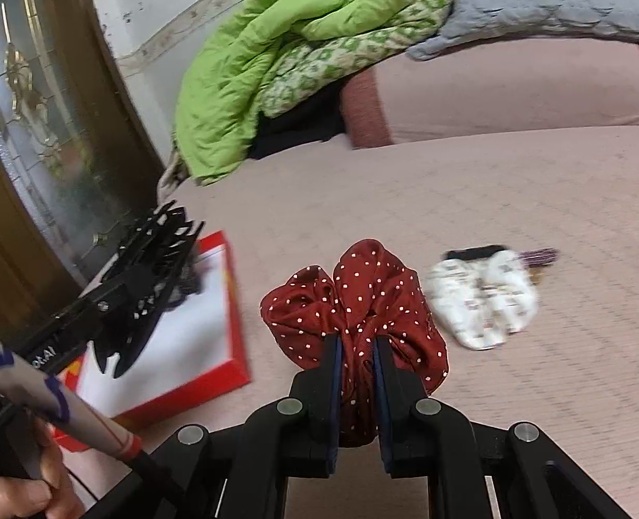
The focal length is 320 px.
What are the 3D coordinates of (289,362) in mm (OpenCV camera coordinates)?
(-26, 87, 261)

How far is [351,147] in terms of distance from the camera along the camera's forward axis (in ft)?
2.198

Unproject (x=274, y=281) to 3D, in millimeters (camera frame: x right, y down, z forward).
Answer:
(-51, 25, 362)

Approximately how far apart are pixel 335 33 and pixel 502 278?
0.633 meters

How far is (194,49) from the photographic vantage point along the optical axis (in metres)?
0.909

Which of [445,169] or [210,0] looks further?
[210,0]

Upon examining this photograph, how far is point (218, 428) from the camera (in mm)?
225

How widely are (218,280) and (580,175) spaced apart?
0.497 metres

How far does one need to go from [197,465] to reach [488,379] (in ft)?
0.634

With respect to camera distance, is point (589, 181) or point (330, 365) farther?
point (589, 181)

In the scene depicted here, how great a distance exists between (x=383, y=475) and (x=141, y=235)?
0.677ft

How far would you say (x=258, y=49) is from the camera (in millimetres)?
652

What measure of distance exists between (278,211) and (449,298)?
0.344 m

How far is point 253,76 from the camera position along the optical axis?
2.234 feet

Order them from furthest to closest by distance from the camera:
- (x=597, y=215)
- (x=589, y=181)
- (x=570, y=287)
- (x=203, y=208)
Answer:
(x=203, y=208) > (x=589, y=181) > (x=597, y=215) > (x=570, y=287)

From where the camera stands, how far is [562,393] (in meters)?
0.150

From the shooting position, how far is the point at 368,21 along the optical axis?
52.4 cm

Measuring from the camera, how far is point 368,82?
23.31 inches

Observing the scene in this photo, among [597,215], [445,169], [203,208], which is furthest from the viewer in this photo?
[203,208]

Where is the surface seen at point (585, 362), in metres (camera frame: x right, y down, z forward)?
(0.180, 0.073, 0.156)

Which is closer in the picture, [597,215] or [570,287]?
[570,287]

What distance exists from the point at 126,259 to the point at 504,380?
25.6 centimetres

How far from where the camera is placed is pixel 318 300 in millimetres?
139
